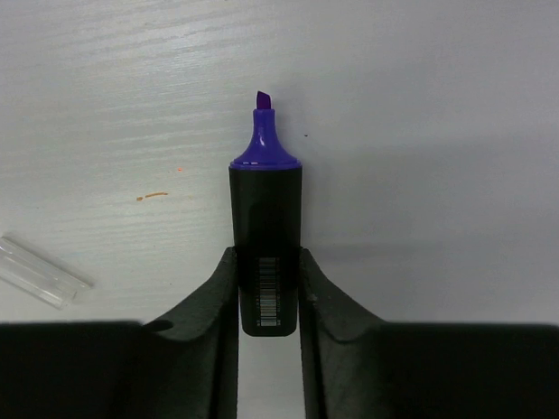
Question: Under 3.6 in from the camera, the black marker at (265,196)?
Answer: Nope.

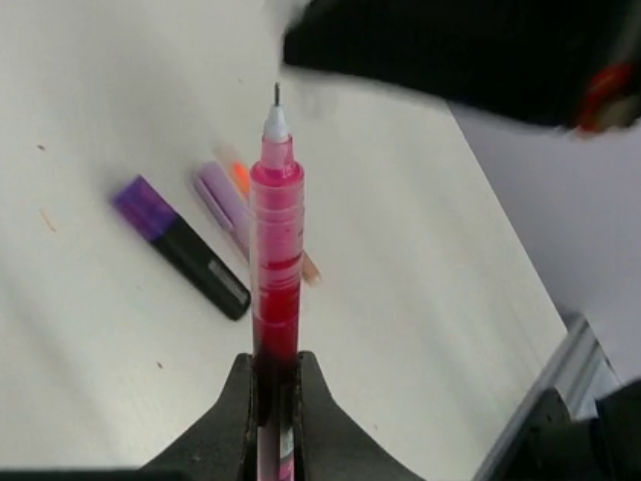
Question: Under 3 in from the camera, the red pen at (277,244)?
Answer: Nope.

